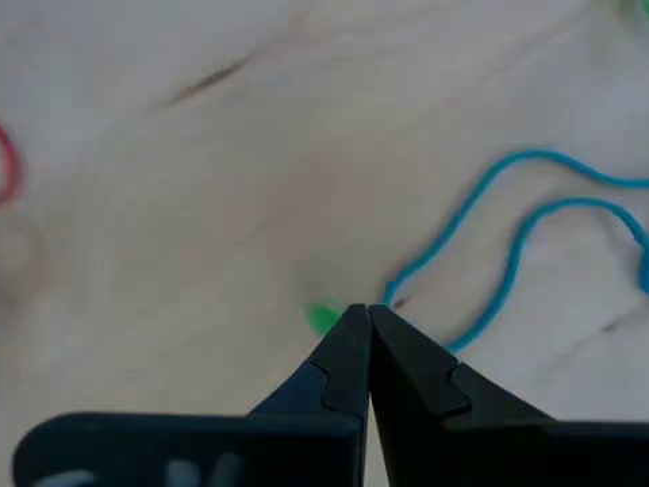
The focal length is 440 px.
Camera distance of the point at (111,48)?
11.5 cm.
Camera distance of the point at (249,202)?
12.8 cm.
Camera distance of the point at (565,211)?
14.0 cm.
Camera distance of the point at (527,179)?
13.6 cm.
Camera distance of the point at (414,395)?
6.6 cm.
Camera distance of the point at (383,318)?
9.6 cm.
